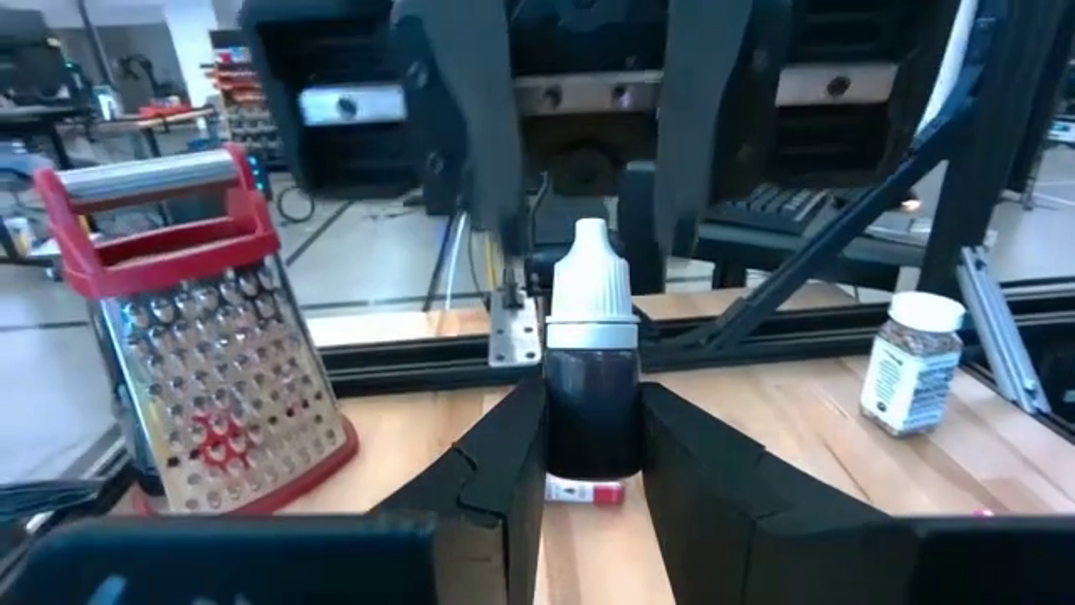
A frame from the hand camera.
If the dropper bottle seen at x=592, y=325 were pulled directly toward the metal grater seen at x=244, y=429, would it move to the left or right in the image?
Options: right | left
left

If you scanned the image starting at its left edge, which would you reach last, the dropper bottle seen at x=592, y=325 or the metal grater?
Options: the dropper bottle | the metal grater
the dropper bottle

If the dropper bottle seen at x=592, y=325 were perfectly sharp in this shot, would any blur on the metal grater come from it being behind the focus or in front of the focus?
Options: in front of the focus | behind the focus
behind the focus

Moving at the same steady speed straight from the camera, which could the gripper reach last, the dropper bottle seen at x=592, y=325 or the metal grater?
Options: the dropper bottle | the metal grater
the metal grater

